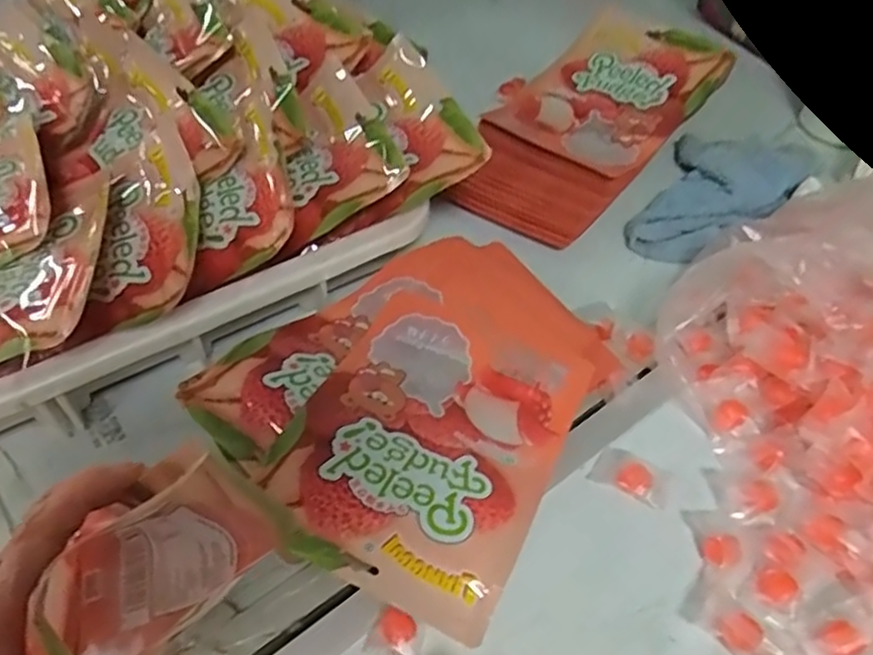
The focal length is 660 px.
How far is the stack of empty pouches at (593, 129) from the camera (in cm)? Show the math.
Edge pixels: (677, 28), (495, 223)
Real span ≈ 26.1 cm
Apparent span = sqrt((677 - 495)^2 + (223 - 28)^2) = 267 px
Depth = focal length * real span / apparent span = 660 * 26.1 / 267 = 64.5 cm
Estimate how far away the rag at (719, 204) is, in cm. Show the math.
Edge pixels: (631, 251), (804, 148)
Real span ≈ 18.0 cm
Apparent span = sqrt((804 - 631)^2 + (251 - 148)^2) = 201 px
Depth = focal length * real span / apparent span = 660 * 18.0 / 201 = 59.1 cm
